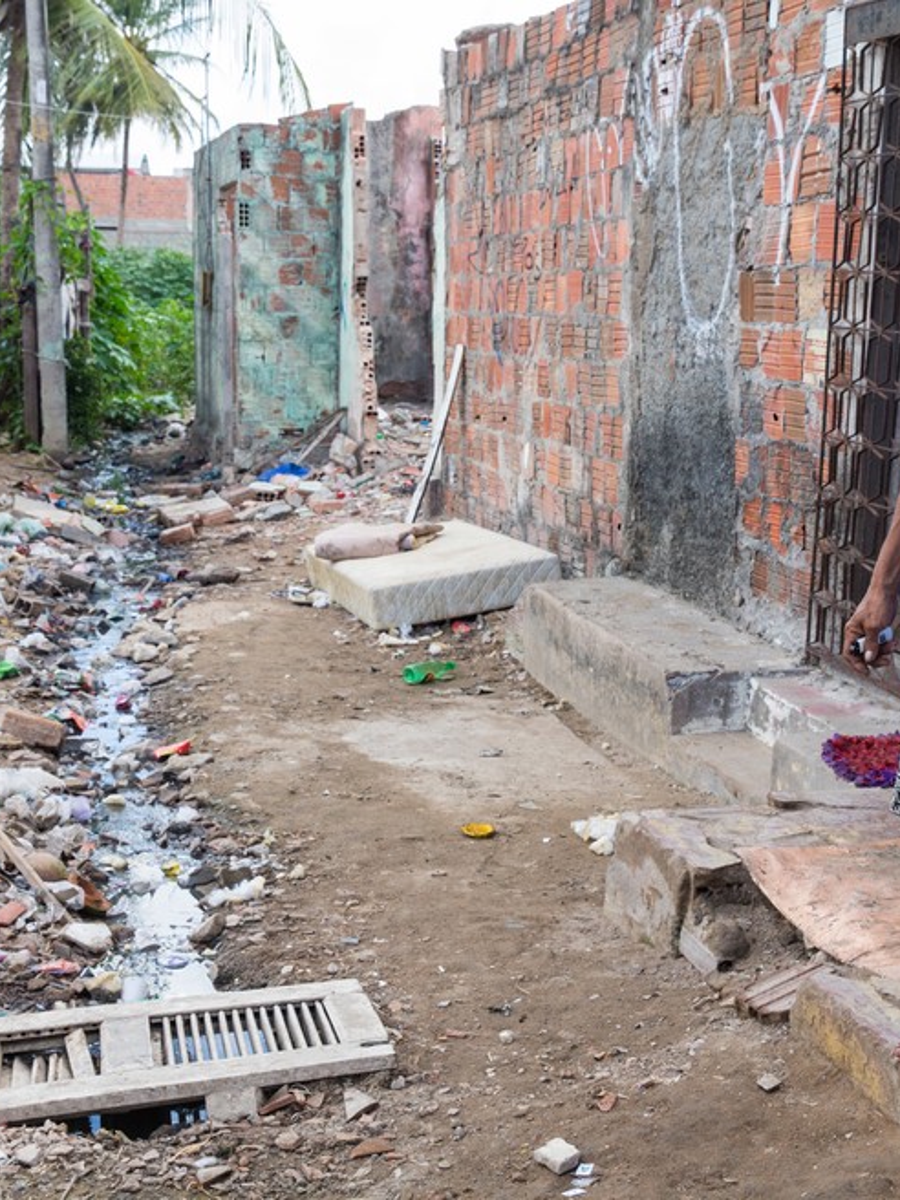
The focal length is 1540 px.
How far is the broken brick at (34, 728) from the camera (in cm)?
622.7
